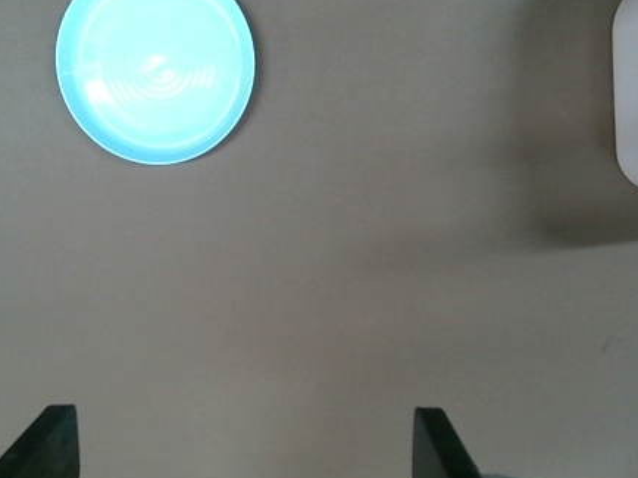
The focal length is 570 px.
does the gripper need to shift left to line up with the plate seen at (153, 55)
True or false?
True

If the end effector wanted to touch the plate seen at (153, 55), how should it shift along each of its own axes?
11.0 cm left / 18.7 cm up / 38.7 cm forward

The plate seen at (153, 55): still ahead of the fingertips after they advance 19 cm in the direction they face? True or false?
True

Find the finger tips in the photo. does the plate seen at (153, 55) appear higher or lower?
Higher

